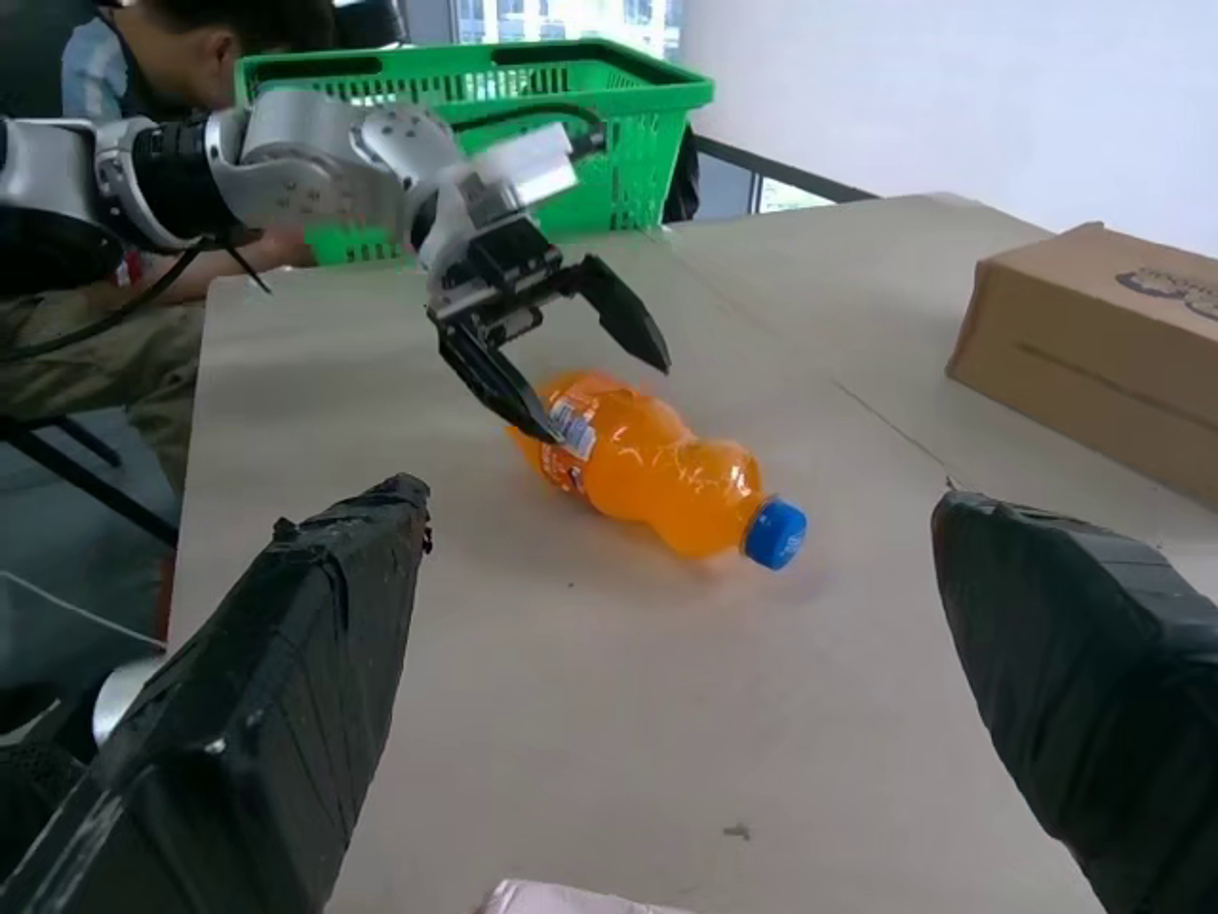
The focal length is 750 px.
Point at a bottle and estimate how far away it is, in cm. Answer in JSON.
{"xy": [628, 456], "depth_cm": 32.9}
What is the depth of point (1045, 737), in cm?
7.5
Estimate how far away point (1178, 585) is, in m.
0.067
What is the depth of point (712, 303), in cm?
57.3
